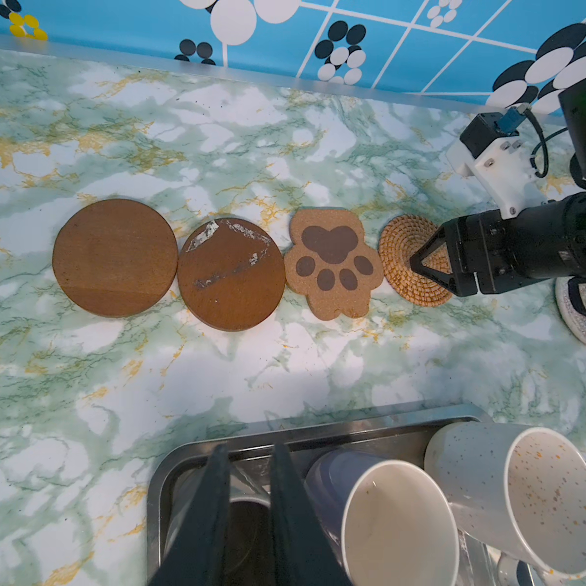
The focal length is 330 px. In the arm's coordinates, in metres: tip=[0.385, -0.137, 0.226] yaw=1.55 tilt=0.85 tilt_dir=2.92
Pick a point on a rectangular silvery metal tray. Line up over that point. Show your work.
Rectangular silvery metal tray: at (392, 436)
Where the gripper would land: (190, 424)
Error right in the image ≈ 0.196 m
Error up in the image ≈ -0.014 m
Image right, in the arm's axes = (cos(yaw), sin(yaw)) = (cos(1.55), sin(1.55)) = (0.021, 1.000)
Image up, in the arm's axes = (-sin(yaw), cos(yaw)) = (-1.000, 0.021)
Move = error right × image right + error up × image up = 0.196 × (0.021, 1.000) + (-0.014) × (-1.000, 0.021) = (0.018, 0.196) m
Goal = tip + move = (0.385, -0.137) + (0.018, 0.196) = (0.403, 0.059) m
Length of the move = √(0.018² + 0.196²) = 0.197 m
Already lined up (within 0.02 m)? 0.197 ≥ 0.02, so no
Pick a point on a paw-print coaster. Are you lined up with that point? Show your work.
Paw-print coaster: at (333, 265)
Where the gripper would land: (190, 424)
Error right in the image ≈ 0.147 m
Error up in the image ≈ 0.148 m
Image right, in the arm's axes = (cos(yaw), sin(yaw)) = (cos(1.55), sin(1.55)) = (0.021, 1.000)
Image up, in the arm's axes = (-sin(yaw), cos(yaw)) = (-1.000, 0.021)
Move = error right × image right + error up × image up = 0.147 × (0.021, 1.000) + 0.148 × (-1.000, 0.021) = (-0.145, 0.150) m
Goal = tip + move = (0.385, -0.137) + (-0.145, 0.150) = (0.240, 0.013) m
Length of the move = √((-0.145)² + 0.150²) = 0.209 m
Lined up (within 0.02 m)? 0.209 ≥ 0.02, so no
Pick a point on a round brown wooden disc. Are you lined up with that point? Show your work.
Round brown wooden disc: at (115, 253)
Where the gripper would land: (190, 424)
Error right in the image ≈ -0.078 m
Error up in the image ≈ 0.140 m
Image right, in the arm's axes = (cos(yaw), sin(yaw)) = (cos(1.55), sin(1.55)) = (0.021, 1.000)
Image up, in the arm's axes = (-sin(yaw), cos(yaw)) = (-1.000, 0.021)
Move = error right × image right + error up × image up = -0.078 × (0.021, 1.000) + 0.140 × (-1.000, 0.021) = (-0.142, -0.075) m
Goal = tip + move = (0.385, -0.137) + (-0.142, -0.075) = (0.243, -0.212) m
Length of the move = √((-0.142)² + (-0.075)²) = 0.161 m
Lined up (within 0.02 m)? 0.161 ≥ 0.02, so no
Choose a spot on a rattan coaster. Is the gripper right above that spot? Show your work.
Rattan coaster: at (408, 230)
Where the gripper would land: (190, 424)
Error right in the image ≈ 0.249 m
Error up in the image ≈ 0.197 m
Image right, in the arm's axes = (cos(yaw), sin(yaw)) = (cos(1.55), sin(1.55)) = (0.021, 1.000)
Image up, in the arm's axes = (-sin(yaw), cos(yaw)) = (-1.000, 0.021)
Move = error right × image right + error up × image up = 0.249 × (0.021, 1.000) + 0.197 × (-1.000, 0.021) = (-0.192, 0.253) m
Goal = tip + move = (0.385, -0.137) + (-0.192, 0.253) = (0.193, 0.116) m
Length of the move = √((-0.192)² + 0.253²) = 0.318 m
Lined up (within 0.02 m)? 0.318 ≥ 0.02, so no
